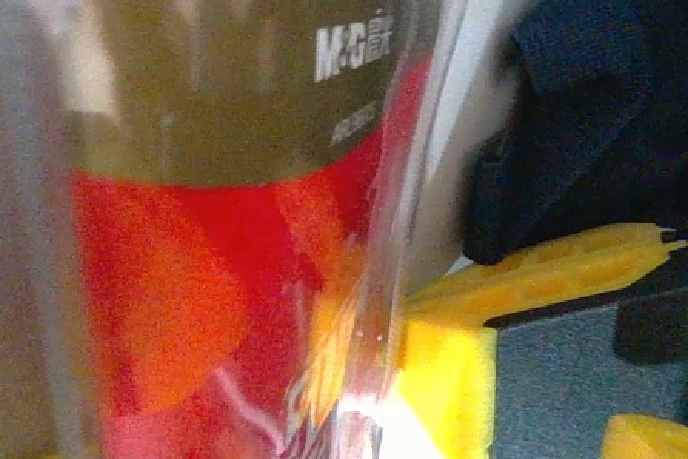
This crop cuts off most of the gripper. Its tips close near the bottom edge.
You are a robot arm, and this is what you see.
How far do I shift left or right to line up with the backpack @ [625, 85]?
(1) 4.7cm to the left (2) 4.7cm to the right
(2)
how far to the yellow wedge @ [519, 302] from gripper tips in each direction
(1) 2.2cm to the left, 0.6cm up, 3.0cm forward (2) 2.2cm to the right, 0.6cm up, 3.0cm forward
(2)
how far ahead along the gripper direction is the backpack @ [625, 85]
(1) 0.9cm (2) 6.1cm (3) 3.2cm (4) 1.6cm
(2)
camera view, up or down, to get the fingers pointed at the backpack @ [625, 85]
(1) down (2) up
(2)
